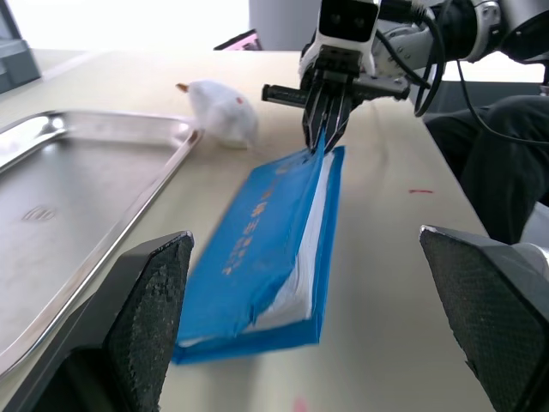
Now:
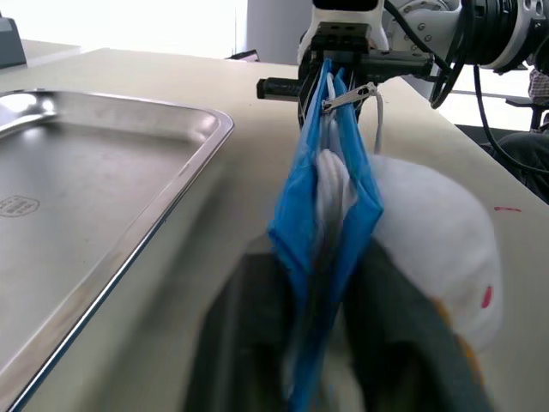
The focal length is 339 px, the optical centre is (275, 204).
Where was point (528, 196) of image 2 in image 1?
[450, 177]
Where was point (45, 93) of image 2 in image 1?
[55, 115]
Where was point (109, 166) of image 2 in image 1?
[107, 175]
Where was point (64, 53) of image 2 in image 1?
[73, 61]
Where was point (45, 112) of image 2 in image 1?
[56, 130]
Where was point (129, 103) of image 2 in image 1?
[121, 118]
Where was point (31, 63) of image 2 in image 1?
[45, 75]
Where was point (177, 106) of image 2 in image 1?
[160, 118]
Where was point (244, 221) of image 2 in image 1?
[201, 215]
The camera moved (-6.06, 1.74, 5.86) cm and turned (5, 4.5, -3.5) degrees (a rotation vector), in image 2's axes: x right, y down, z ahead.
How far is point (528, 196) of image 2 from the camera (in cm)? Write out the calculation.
Same point in image 1: (450, 177)
Lens distortion: small
With the camera's turn undone = (450, 177) rotated by (-5, -4.5, 3.5) degrees = (418, 217)
Shift in x = 418 - 528 = -110 px
Pixels from centre = 418 - 275 = 143 px
Depth = (focal length × move right - pixels from centre × move ahead) / shift = (339 × (-6.06) - 143 × 5.86) / (-110) = (-2054.34 - 837.98) / (-110) = -2892.32 / (-110) = 26.3 cm
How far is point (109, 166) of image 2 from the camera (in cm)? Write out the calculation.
Same point in image 1: (107, 175)
Lens distortion: small
With the camera's turn undone = (107, 175) rotated by (-5, -4.5, 3.5) degrees = (75, 193)
Shift in x = 75 - 109 = -34 px
Pixels from centre = 75 - 275 = -200 px
Depth = (focal length × move right - pixels from centre × move ahead) / shift = (339 × (-6.06) - (-200) × 5.86) / (-34) = (-2054.34 - (-1172)) / (-34) = -882.34 / (-34) = 26.0 cm
